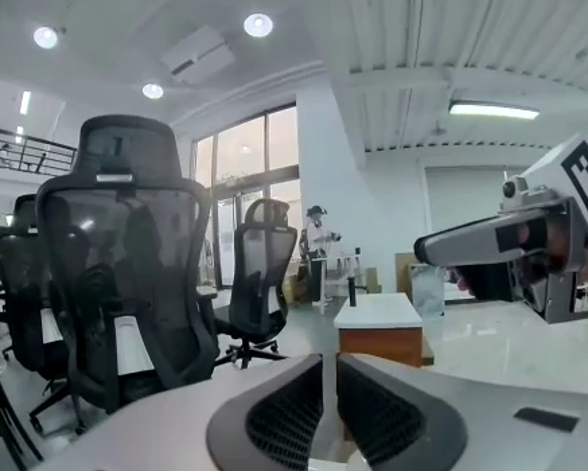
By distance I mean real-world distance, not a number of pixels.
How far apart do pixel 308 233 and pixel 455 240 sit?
3.22 m

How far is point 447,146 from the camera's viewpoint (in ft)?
9.55

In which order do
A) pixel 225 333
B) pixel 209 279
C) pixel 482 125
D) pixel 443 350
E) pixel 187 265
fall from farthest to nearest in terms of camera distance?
pixel 209 279
pixel 482 125
pixel 443 350
pixel 225 333
pixel 187 265

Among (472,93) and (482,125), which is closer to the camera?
(472,93)

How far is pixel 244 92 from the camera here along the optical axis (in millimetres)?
4096

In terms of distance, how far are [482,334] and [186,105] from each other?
7.23 m

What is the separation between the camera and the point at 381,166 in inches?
133.76

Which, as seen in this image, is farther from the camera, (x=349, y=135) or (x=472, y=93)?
(x=349, y=135)

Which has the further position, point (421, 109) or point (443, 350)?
point (421, 109)

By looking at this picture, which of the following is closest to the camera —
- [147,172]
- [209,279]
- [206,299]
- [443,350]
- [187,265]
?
[147,172]

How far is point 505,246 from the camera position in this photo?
9.8 cm

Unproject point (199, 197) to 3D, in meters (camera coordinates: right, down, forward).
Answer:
(-0.276, -0.115, 0.585)

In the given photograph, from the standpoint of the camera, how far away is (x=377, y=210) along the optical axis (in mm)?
3397

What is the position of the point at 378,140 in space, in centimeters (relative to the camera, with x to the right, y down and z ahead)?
(134.1, -160.7, 304.4)

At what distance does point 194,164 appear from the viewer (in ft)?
17.75

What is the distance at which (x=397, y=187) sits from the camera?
328.8cm

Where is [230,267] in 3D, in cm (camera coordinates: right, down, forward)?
(-146.4, 70.5, 461.7)

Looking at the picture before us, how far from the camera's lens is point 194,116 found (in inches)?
183.56

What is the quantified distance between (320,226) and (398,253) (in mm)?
1419

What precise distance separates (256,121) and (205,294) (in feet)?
16.27

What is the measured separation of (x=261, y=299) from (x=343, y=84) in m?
2.00

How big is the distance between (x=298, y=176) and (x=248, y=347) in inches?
140.46

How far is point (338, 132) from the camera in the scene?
12.143ft
